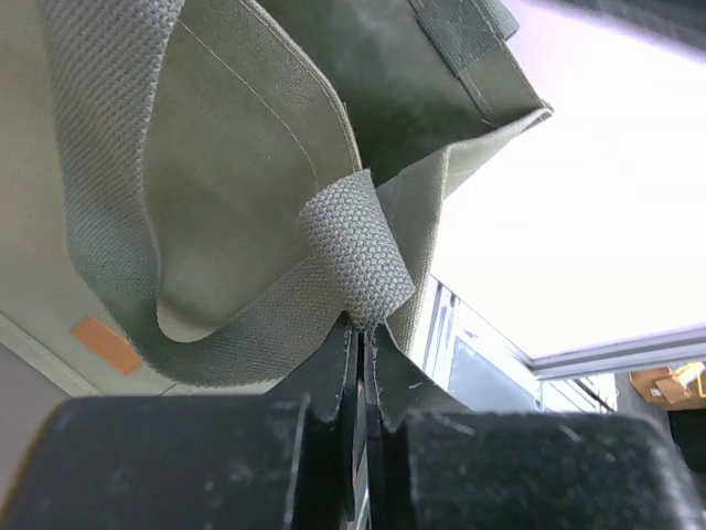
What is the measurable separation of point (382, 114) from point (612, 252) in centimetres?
36.9

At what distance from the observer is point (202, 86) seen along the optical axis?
0.140 metres

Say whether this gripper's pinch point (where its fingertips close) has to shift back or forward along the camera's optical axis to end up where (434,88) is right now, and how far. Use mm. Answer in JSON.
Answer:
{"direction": "forward", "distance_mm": 103}

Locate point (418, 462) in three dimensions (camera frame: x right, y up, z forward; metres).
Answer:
(0.004, -0.014, 0.032)

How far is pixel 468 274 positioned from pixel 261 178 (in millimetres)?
473

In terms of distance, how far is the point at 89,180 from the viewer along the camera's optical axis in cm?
13.2

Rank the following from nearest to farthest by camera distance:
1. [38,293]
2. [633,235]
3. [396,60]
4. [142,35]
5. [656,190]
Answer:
[142,35] < [396,60] < [38,293] < [656,190] < [633,235]

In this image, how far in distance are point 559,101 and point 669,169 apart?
5.03 inches

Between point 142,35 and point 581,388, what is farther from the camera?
point 581,388

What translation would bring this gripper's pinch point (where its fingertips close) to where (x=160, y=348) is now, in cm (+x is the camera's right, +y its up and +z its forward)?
(-8.4, -1.5, 3.0)

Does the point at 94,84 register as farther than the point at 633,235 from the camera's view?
No

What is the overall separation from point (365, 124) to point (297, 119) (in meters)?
0.147

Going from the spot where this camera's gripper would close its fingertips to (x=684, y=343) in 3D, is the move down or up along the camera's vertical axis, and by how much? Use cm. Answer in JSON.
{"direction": "down", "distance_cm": 8.6}

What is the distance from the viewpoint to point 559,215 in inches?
18.71

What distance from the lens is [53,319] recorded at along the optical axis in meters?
0.296

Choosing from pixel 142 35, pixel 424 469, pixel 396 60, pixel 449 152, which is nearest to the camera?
pixel 424 469

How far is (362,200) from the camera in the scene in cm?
11.8

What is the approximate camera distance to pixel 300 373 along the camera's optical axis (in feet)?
0.299

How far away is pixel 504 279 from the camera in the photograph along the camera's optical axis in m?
0.584

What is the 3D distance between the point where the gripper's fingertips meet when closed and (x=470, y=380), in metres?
0.496

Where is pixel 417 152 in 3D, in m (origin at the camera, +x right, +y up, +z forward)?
(0.038, 0.073, 0.279)

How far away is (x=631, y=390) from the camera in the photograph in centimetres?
291.6

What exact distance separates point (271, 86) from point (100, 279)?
0.098 m

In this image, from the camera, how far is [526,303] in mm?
612

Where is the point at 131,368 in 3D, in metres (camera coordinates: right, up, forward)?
(-0.166, -0.075, 0.312)

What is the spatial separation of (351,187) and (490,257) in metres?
0.472

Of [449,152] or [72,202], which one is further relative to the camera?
[449,152]
